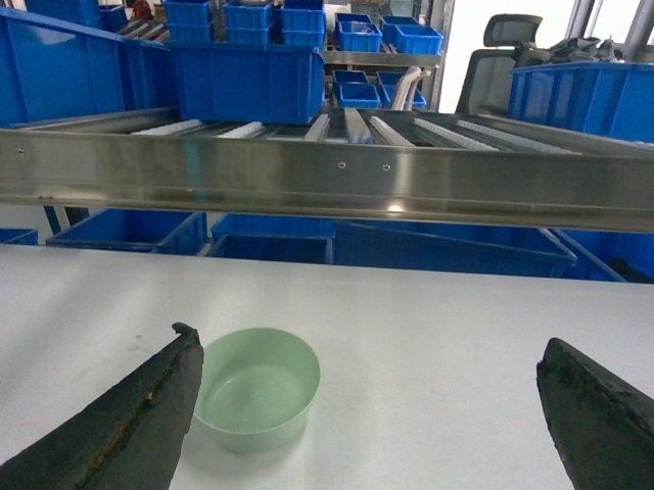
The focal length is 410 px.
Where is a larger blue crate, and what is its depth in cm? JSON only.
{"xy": [282, 91], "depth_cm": 96.1}
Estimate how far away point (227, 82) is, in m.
0.952
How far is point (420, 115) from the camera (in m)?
1.364
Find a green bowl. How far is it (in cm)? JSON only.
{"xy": [260, 372], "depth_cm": 41.8}
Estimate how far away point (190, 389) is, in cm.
9.1
